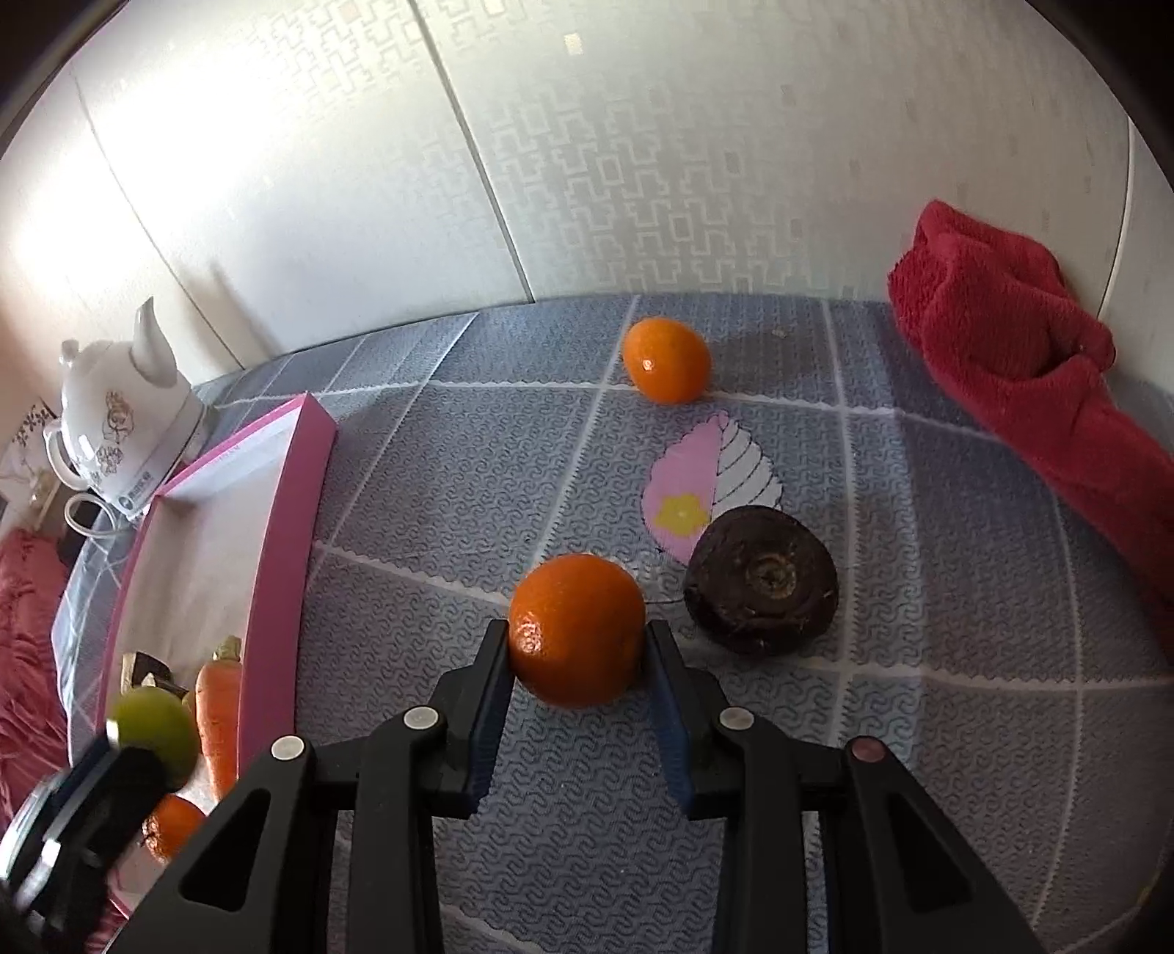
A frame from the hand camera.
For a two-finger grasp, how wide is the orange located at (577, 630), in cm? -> 3 centimetres.
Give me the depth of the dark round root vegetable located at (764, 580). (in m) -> 0.11 metres.
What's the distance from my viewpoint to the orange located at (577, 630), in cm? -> 11 centimetres.
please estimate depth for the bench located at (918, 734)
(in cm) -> 9 centimetres.
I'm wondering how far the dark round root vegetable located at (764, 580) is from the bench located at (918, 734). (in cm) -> 7 centimetres.
